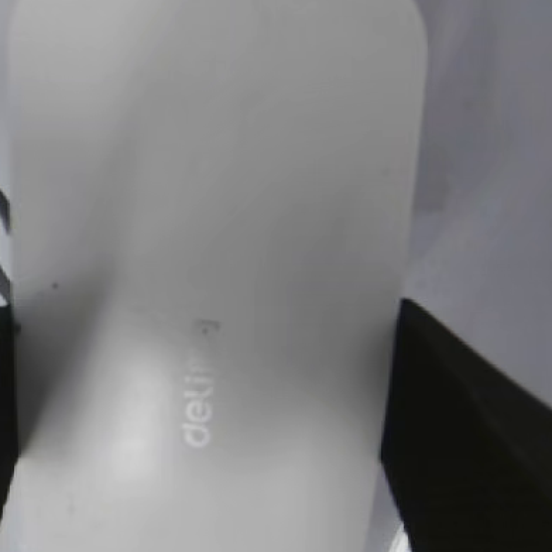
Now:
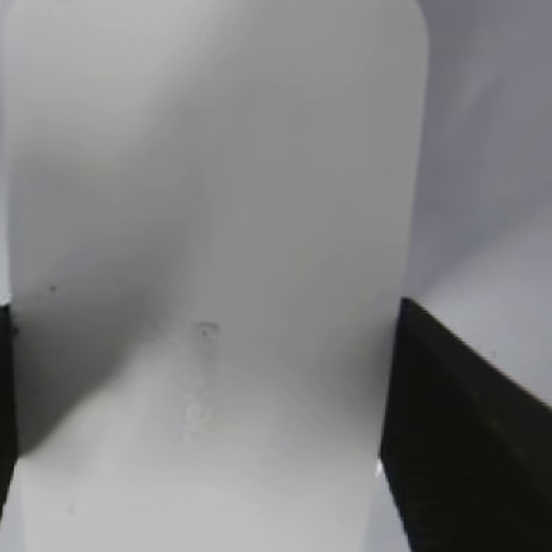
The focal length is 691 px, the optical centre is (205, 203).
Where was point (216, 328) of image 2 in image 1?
moved
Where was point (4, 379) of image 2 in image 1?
on the gripper
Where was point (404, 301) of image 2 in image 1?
on the gripper
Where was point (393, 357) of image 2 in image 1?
on the gripper
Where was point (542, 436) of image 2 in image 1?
on the gripper
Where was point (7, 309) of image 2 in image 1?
on the gripper
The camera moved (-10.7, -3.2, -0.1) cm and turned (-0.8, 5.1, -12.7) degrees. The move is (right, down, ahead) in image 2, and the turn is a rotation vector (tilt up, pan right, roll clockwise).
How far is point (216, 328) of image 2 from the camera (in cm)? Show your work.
Same point in image 1: it moved, so can't triangulate
Depth by eye ≈ 11.3 cm
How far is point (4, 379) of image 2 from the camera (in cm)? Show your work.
Same point in image 1: it moves with the camera, so can't triangulate
Depth by eye ≈ 10.4 cm
